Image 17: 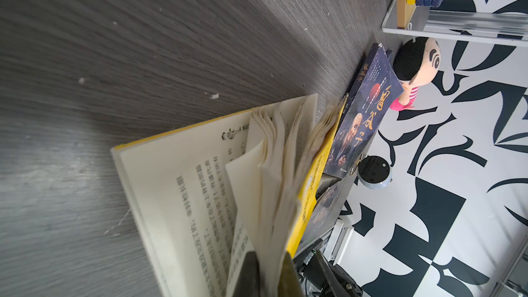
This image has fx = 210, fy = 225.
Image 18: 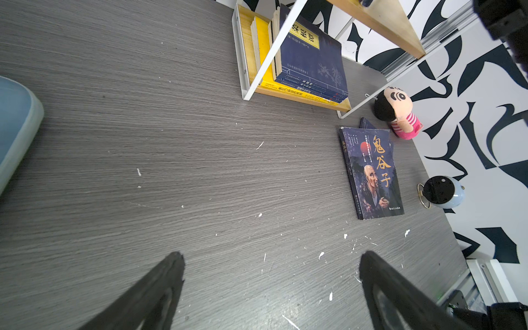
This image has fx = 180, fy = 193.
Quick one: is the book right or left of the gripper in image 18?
right
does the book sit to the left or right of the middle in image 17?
right
